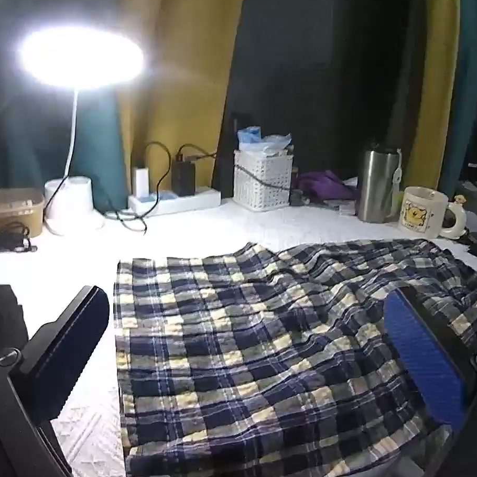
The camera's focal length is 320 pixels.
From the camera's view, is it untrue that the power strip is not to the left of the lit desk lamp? no
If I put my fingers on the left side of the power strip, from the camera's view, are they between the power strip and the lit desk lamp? yes
